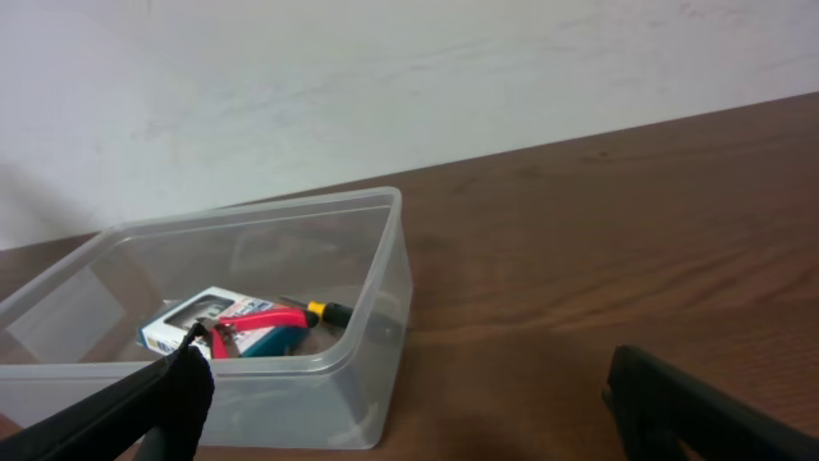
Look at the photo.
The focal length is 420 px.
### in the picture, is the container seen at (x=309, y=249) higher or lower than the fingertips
Higher

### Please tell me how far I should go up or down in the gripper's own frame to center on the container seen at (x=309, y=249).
Down by 11.3 cm

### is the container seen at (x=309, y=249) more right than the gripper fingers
No

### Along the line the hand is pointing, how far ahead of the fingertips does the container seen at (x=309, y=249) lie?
28.4 cm

